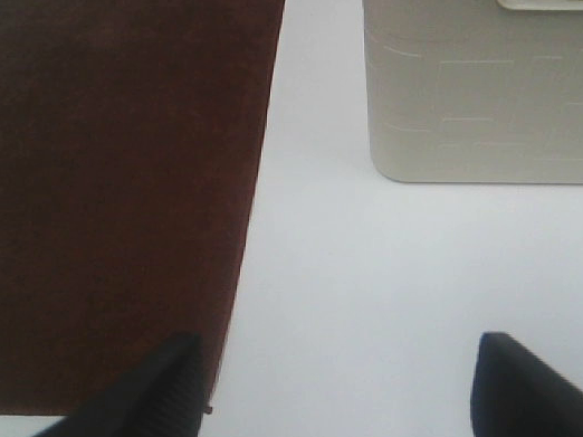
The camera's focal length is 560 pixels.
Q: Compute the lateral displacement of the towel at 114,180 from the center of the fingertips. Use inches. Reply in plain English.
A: The lateral move that lines the hand up with the towel at 114,180 is 7.2 inches to the left.
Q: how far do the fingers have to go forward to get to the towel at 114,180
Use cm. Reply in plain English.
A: The gripper's remaining advance to be level with the towel at 114,180 is 36.4 centimeters.
